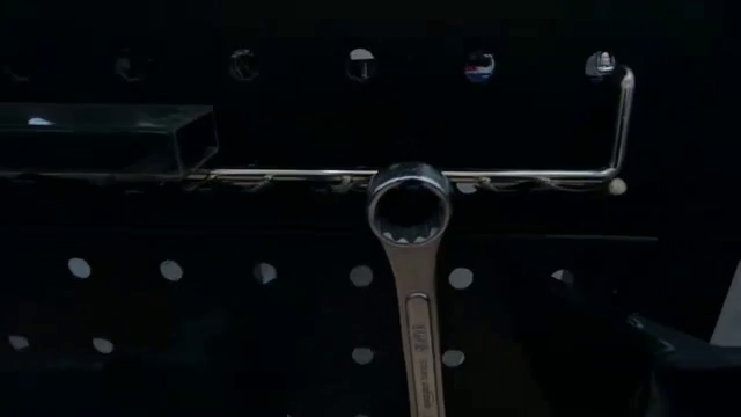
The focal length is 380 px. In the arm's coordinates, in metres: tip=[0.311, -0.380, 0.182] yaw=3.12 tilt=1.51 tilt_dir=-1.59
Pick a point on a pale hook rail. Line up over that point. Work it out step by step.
Pale hook rail: pixel (508, 174)
Going straight down, the gripper lands at: (410, 273)
Error right in the image ≈ 0.025 m
Error up in the image ≈ 0.001 m
Image right, in the arm's axes = (cos(yaw), sin(yaw)) = (cos(3.12), sin(3.12)) = (-1.000, 0.022)
Image up, in the arm's axes = (-sin(yaw), cos(yaw)) = (-0.022, -1.000)
Move = error right × image right + error up × image up = 0.025 × (-1.000, 0.022) + 0.001 × (-0.022, -1.000) = (-0.025, 0.000) m
Target = tip + move = (0.311, -0.380) + (-0.025, 0.000) = (0.286, -0.380) m
Distance to move = √((-0.025)² + 0.000²) = 0.025 m
Already lined up (within 0.02 m)? 0.025 ≥ 0.02, so no
